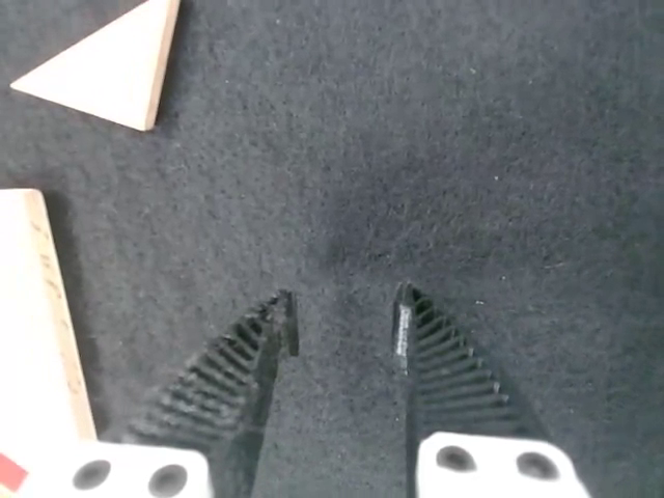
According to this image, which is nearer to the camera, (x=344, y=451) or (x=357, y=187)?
(x=357, y=187)

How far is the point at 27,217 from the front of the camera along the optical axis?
0.127 m

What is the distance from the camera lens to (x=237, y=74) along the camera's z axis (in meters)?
0.120

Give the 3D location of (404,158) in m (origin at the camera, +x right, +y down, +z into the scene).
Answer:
(0.020, -0.022, 0.123)

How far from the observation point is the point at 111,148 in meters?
0.128

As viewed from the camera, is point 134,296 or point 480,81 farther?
point 134,296

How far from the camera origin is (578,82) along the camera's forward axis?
115 millimetres

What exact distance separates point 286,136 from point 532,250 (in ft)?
0.236

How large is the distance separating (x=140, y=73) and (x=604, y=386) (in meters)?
0.151

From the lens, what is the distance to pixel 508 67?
116 millimetres

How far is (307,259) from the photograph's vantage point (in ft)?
0.431

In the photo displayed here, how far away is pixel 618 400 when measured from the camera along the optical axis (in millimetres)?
136

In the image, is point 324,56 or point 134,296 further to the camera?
point 134,296

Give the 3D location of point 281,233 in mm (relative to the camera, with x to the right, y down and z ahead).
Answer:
(-12, -2, 130)

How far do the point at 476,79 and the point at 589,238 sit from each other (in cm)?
5.1

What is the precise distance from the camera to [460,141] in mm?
121

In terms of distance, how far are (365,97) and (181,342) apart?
8.8cm

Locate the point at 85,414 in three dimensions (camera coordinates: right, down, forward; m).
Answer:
(-0.074, 0.053, 0.146)

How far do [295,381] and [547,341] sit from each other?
7.3 centimetres

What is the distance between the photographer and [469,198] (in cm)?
12.4
